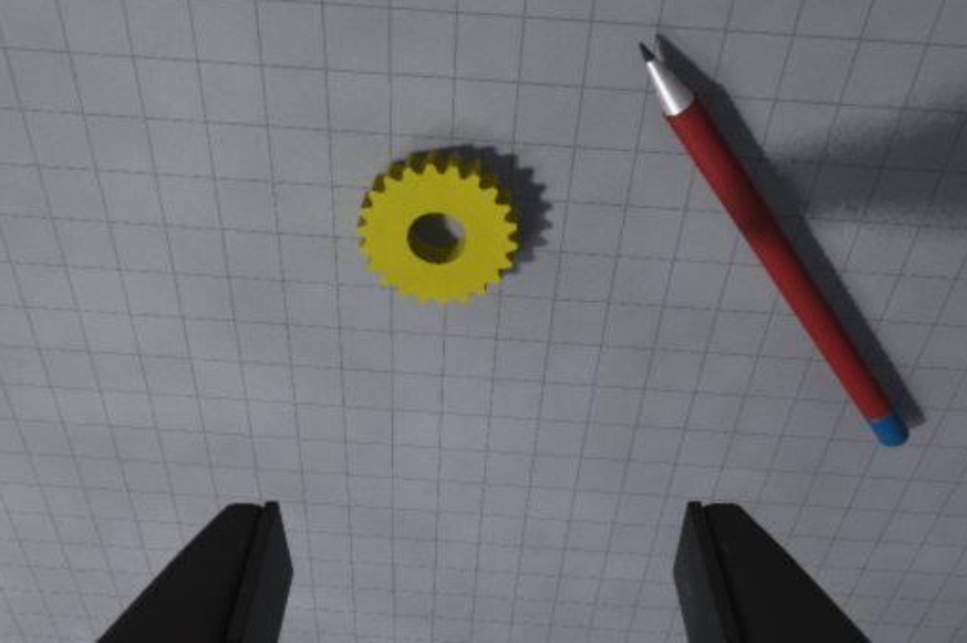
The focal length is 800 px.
The fingertips lie closer to one of the gear and the pen: the gear.
Looking through the camera, point (750, 212) is about 19.0 cm away.
To center on point (750, 212), the arm must translate right.
